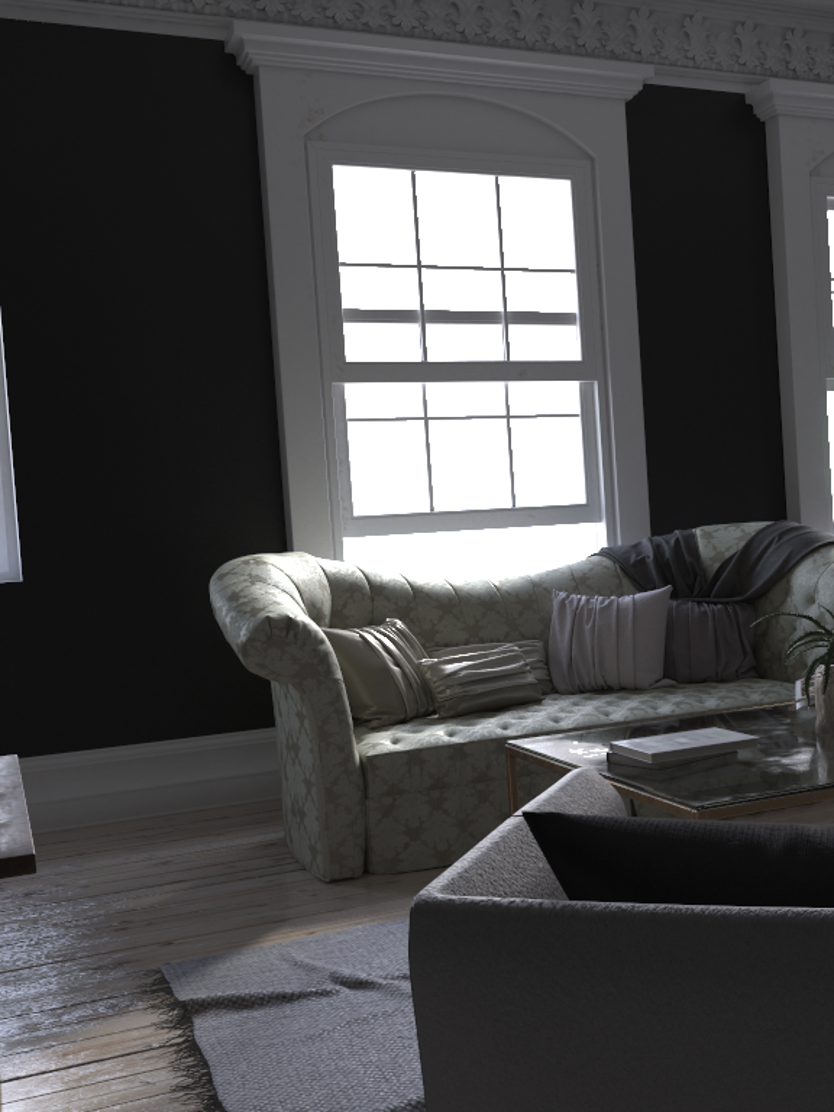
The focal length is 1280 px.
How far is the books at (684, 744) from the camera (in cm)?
319.8
